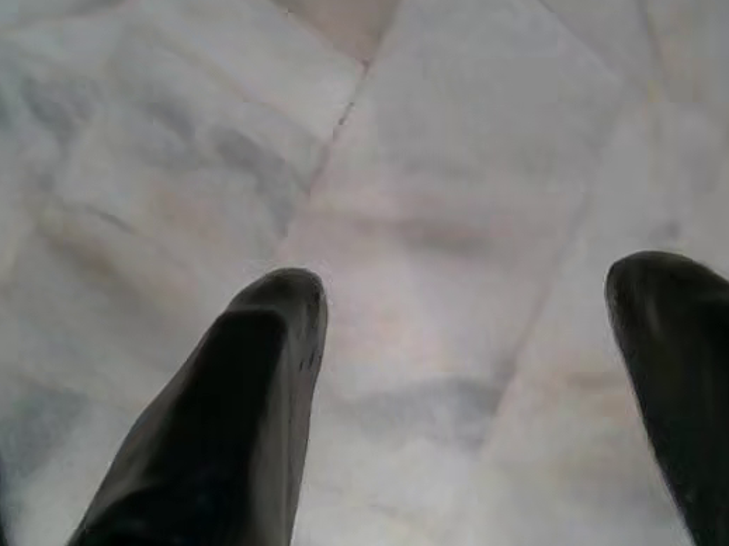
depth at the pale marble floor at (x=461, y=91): 0.67 m
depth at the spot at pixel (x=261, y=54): 0.66 m
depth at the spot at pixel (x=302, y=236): 0.66 m
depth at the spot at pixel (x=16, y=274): 0.63 m
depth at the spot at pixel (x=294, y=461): 0.08 m
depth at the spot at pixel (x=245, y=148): 0.65 m
